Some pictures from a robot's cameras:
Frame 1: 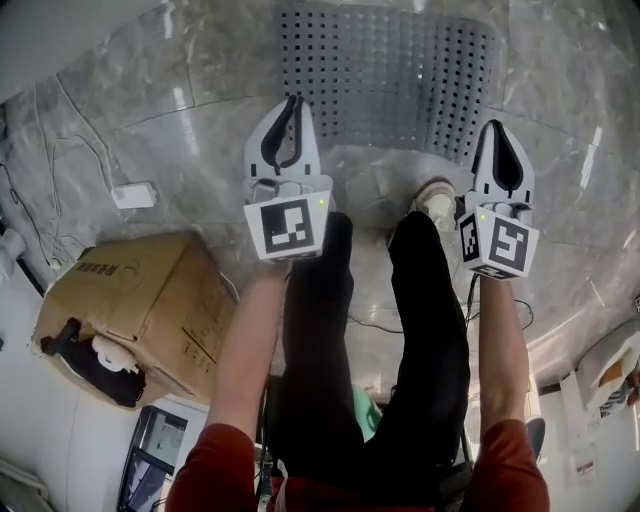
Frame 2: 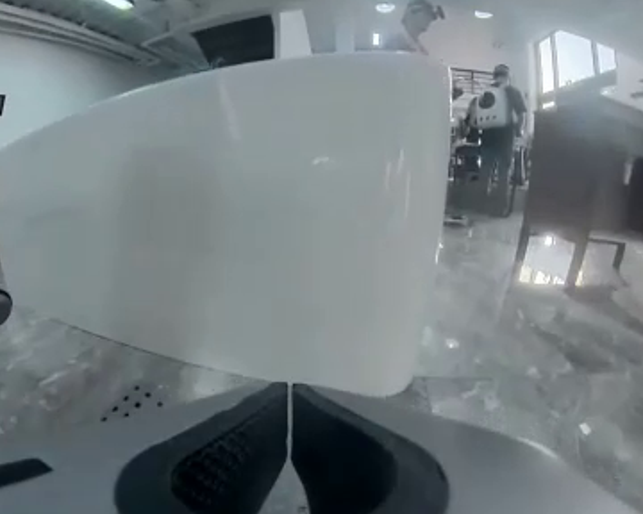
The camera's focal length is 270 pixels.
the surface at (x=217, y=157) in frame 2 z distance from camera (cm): 37.3
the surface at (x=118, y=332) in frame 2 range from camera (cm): 54.5
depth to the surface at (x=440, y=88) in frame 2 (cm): 31.4
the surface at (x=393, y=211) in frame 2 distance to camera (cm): 36.7
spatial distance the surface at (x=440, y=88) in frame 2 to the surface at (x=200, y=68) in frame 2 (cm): 598.0
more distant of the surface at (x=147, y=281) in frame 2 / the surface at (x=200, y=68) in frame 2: surface at (x=200, y=68) in frame 2
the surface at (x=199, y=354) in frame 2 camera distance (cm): 51.1
